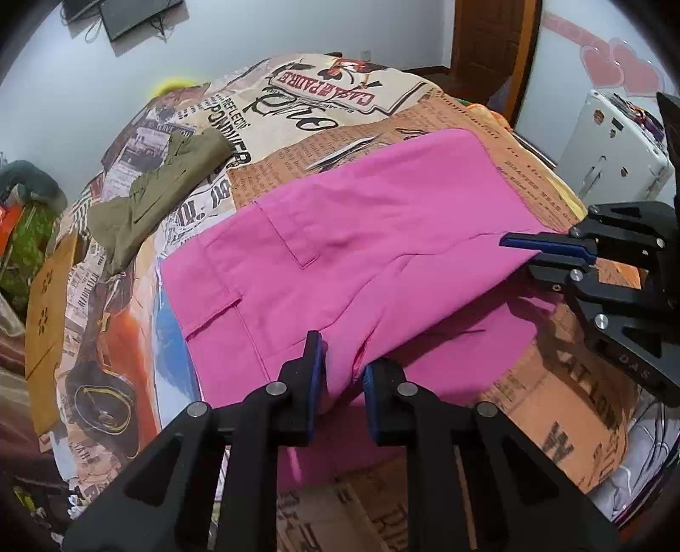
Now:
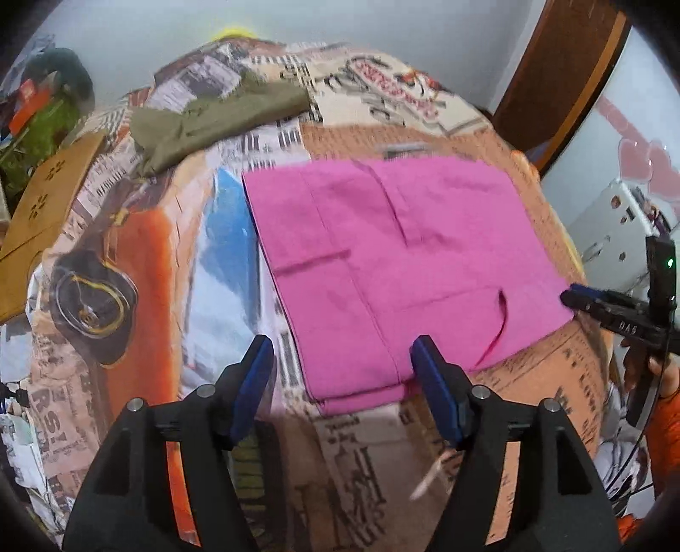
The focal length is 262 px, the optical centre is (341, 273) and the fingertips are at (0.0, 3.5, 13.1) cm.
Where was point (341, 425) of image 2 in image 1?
[284, 505]
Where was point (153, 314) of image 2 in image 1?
[147, 408]
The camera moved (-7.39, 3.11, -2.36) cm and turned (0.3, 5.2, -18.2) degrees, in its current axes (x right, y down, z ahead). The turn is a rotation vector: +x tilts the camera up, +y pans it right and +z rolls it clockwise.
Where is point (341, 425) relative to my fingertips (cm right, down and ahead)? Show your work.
Same point in image 1: (284, 505)
Lens distortion: too large to triangulate
Estimated depth ≈ 11.2 cm
Right of the camera ≈ 0.0 cm
Down from the camera ≈ 7.4 cm
Offset = (right, down, depth) - fingertips = (0.0, 7.4, 11.2) - (0.0, 3.5, 13.1) = (0.0, 3.9, -1.9) cm
Between the fingers? no
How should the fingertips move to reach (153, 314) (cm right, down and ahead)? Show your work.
Same point in image 1: (147, 408)
Lens distortion: too large to triangulate
Estimated depth ≈ 18.1 cm
Right of the camera ≈ -16.2 cm
Down from the camera ≈ 3.5 cm
Offset = (right, down, depth) - fingertips = (-16.2, 3.5, 18.1) - (0.0, 3.5, 13.1) = (-16.2, 0.0, 5.0) cm
Between the fingers? no
